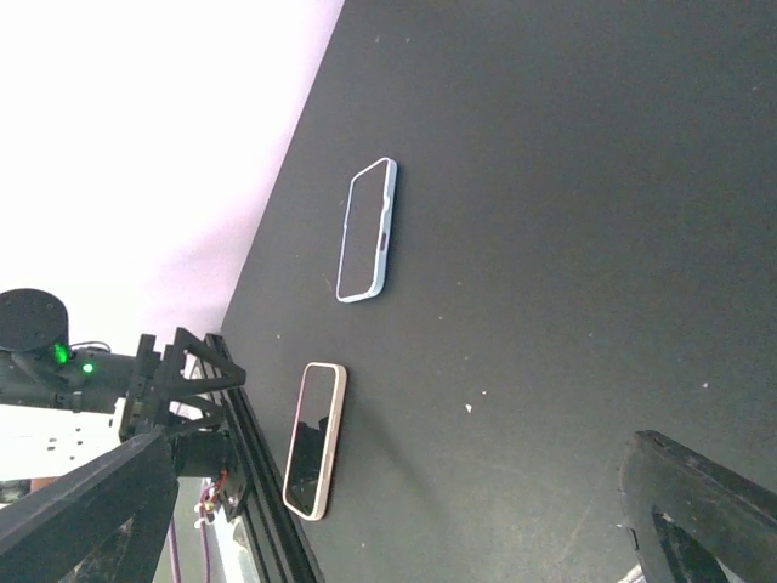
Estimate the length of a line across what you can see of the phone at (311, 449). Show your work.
Actual span ≈ 15.3 cm
Edge pixels: (301, 516), (326, 363)
Apparent span = √((326 - 301)² + (516 - 363)²) = 155 px
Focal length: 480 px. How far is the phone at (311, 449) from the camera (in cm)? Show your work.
Depth = focal length × actual span / apparent span = 480 × 15.3 / 155 = 47.4 cm
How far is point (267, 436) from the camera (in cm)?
60.0
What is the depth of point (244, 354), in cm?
73.6
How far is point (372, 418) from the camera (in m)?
0.434
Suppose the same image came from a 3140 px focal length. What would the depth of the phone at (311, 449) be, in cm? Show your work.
Depth = focal length × actual span / apparent span = 3140 × 15.3 / 155 = 309.9 cm
